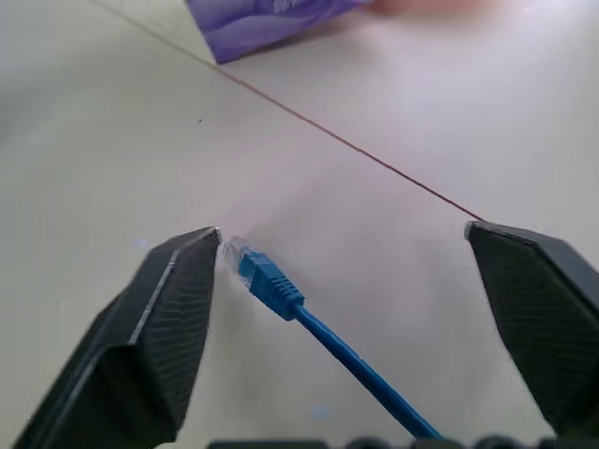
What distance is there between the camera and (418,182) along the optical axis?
0.157 m

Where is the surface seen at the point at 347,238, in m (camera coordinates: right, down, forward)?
(0.020, 0.006, 0.141)

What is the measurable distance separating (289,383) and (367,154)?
0.107 m

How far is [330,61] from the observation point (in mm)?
211

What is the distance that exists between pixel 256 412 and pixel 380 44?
0.678ft

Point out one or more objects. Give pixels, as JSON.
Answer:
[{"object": "blue Ethernet cable", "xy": [282, 295]}]

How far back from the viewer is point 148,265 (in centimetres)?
7.3

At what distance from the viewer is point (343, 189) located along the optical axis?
0.156 m

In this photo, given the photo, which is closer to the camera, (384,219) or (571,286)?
(571,286)

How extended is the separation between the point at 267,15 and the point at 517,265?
7.68 inches

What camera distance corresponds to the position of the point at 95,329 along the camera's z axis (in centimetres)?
6.1

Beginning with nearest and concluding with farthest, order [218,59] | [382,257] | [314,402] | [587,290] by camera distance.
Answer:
[587,290] → [314,402] → [382,257] → [218,59]

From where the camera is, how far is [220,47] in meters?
0.213

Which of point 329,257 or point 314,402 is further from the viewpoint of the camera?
point 329,257

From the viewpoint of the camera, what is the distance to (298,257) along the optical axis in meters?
0.136

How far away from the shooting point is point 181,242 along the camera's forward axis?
0.274 ft

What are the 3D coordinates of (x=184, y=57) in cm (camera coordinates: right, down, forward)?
(-6.7, -10.2, 22.4)

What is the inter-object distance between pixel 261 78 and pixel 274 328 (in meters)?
0.146
